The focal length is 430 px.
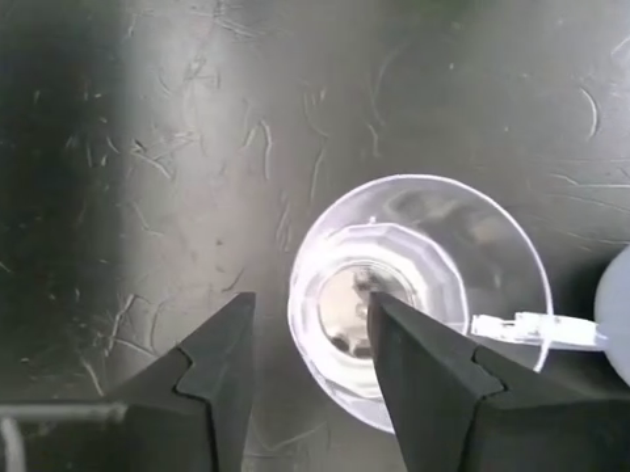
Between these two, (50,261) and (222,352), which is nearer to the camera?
(222,352)

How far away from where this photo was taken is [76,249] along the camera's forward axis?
0.193 metres

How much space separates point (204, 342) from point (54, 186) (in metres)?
0.170

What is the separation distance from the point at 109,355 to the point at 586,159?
0.837ft

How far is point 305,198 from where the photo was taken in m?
0.211

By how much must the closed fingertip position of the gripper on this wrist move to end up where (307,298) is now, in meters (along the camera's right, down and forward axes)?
(-0.003, 0.005, 0.061)

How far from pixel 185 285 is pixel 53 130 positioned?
0.347 feet

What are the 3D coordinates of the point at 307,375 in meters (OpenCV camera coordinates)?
(-0.004, 0.064, 0.193)

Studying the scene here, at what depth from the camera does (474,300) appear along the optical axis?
16.6cm

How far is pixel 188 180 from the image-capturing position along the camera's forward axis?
20.6cm

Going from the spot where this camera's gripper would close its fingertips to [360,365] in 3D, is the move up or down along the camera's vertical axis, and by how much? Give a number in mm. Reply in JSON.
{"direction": "down", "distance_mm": 30}

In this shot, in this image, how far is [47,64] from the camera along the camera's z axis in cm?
21.1

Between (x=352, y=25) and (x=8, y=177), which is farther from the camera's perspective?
(x=352, y=25)

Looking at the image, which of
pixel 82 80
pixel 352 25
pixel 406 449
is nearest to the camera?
pixel 406 449

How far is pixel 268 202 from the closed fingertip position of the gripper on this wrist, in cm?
10.8

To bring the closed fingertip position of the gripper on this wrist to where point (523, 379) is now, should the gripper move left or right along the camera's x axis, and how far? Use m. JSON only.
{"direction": "right", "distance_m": 0.031}

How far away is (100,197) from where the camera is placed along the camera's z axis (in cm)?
20.0

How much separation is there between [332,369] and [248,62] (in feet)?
0.527

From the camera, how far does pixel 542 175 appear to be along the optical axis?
227 mm

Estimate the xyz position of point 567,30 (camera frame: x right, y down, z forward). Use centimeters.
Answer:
(13.8, -11.3, 24.7)

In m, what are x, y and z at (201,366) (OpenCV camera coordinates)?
(-0.018, 0.021, 0.066)

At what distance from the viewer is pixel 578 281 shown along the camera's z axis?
216mm

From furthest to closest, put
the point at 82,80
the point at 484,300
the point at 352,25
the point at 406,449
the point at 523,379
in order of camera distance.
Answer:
1. the point at 352,25
2. the point at 82,80
3. the point at 484,300
4. the point at 406,449
5. the point at 523,379

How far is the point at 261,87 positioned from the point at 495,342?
0.529 feet

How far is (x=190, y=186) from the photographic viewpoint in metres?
0.206

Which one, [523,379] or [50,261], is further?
[50,261]

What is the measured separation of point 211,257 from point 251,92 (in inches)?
3.50
